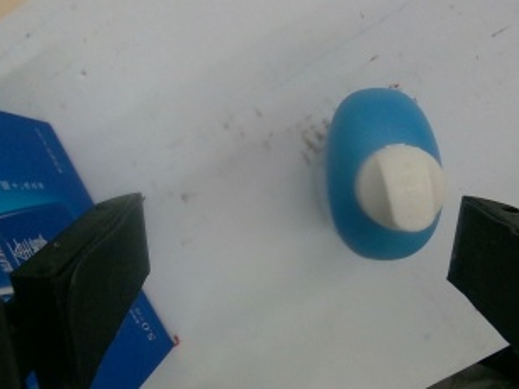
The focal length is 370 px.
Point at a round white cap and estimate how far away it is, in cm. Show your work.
Position in the image: (401, 188)
Opposite edges: (357, 176), (444, 197)
Size in the image = sqrt((444 - 357)**2 + (197 - 176)**2) = 89 px
Physical size ~ 3.2 cm
Distance from the camera = focal length * physical size / size in the image = 370 * 3.2 / 89 = 13.3 cm
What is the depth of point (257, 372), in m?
0.337
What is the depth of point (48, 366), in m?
0.064
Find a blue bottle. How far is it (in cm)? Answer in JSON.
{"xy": [382, 169], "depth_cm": 13.6}
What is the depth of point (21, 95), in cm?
35.7
